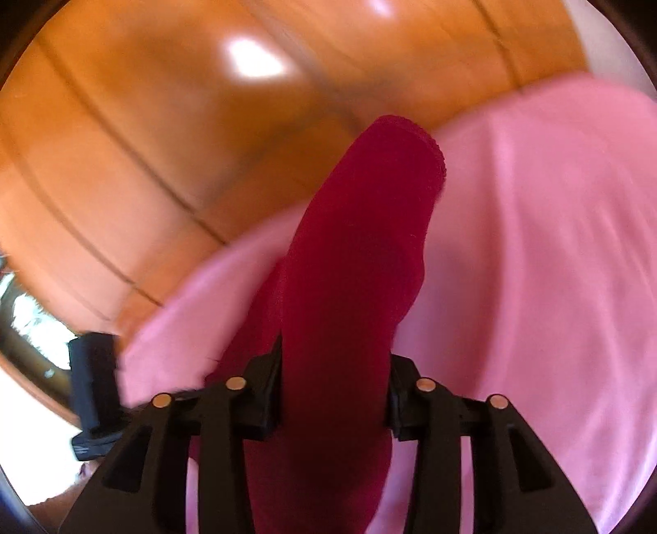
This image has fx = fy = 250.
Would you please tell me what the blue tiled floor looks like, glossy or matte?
Glossy, but it's orange-brown, not blue.

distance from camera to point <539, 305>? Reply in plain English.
0.12 m from the camera.

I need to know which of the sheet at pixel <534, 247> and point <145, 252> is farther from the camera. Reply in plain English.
That would be point <145, 252>.

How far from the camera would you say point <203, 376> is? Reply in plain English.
Somewhere near 0.28 m.

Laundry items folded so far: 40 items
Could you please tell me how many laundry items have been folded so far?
40 items

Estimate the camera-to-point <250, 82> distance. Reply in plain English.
Maybe 0.31 m.

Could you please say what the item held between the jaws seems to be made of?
It seems to be made of soft fabric.

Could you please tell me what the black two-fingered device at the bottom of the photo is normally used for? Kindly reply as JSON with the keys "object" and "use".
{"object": "gripper", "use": "grasping and holding objects"}

